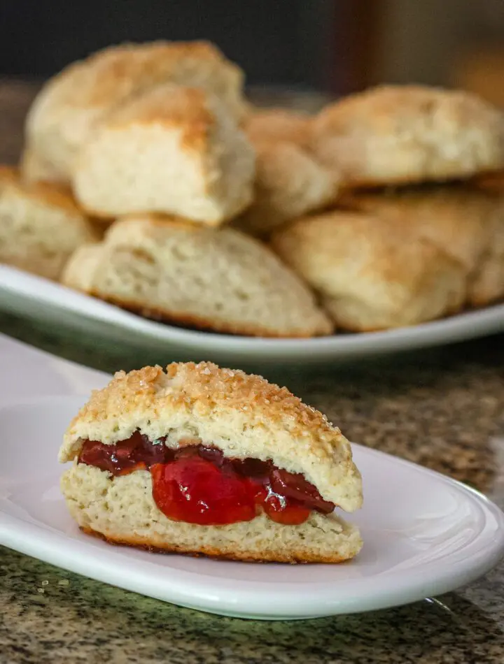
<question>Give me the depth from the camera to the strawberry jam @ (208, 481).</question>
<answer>47.0 cm</answer>
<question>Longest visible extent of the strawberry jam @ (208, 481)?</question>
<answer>7.7 cm</answer>
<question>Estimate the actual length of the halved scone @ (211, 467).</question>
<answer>9.0 cm</answer>
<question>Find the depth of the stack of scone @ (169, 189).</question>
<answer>70.3 cm</answer>
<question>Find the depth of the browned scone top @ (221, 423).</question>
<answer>46.9 cm</answer>
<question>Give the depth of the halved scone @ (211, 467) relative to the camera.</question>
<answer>47.2 cm</answer>
